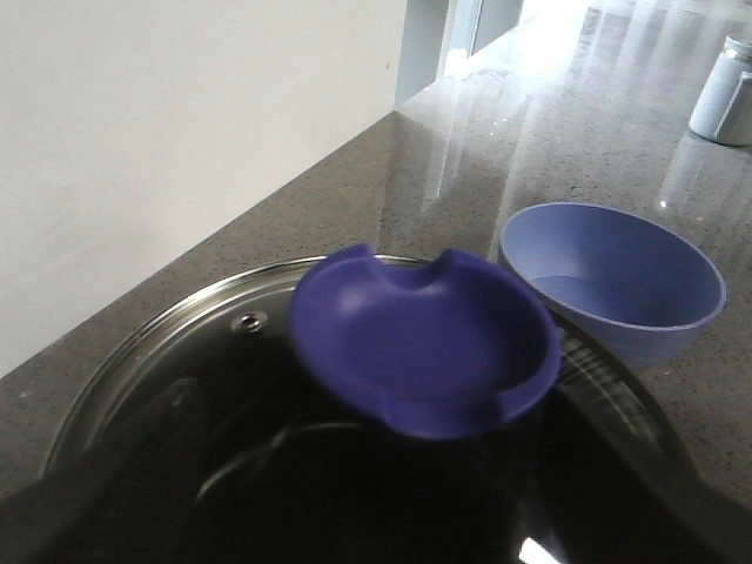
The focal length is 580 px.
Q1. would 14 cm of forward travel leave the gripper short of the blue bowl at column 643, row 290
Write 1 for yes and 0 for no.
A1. 1

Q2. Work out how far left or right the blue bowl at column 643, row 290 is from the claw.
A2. For the blue bowl at column 643, row 290: 20.7 cm to the right.

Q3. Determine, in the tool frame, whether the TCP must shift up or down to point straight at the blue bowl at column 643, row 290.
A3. In gripper coordinates, pointing straight at the blue bowl at column 643, row 290 requires the gripper to move down.

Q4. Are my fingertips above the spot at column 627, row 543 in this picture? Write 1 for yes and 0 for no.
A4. 1.

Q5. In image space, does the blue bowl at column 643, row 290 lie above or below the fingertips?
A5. In the image, the blue bowl at column 643, row 290 is above the fingertips.

